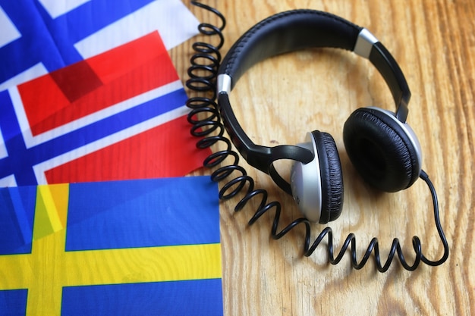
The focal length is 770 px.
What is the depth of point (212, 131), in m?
0.673
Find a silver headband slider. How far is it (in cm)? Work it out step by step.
Location: (365, 43)
Edges: (361, 55), (368, 30)
Span in pixels = √((368 - 361)² + (55 - 30)²) = 26 px
True span ≈ 2.3 cm
Depth = focal length · true span / span in pixels = 770 · 2.3 / 26 = 68.1 cm
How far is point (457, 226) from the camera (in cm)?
67.1
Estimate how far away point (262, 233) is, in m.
0.660
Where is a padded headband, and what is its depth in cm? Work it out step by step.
Location: (288, 42)
Edges: (221, 114), (369, 32)
Span in pixels = √((369 - 221)² + (114 - 32)²) = 169 px
True span ≈ 14.9 cm
Depth = focal length · true span / span in pixels = 770 · 14.9 / 169 = 67.9 cm
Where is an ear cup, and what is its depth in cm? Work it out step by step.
Location: (319, 180)
Edges: (319, 132), (319, 221)
Span in pixels = 221 - 132 = 89 px
True span ≈ 7.1 cm
Depth = focal length · true span / span in pixels = 770 · 7.1 / 89 = 61.4 cm
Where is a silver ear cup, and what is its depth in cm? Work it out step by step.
Location: (307, 183)
Edges: (306, 134), (309, 220)
Span in pixels = √((309 - 306)² + (220 - 134)²) = 86 px
True span ≈ 6.8 cm
Depth = focal length · true span / span in pixels = 770 · 6.8 / 86 = 60.9 cm
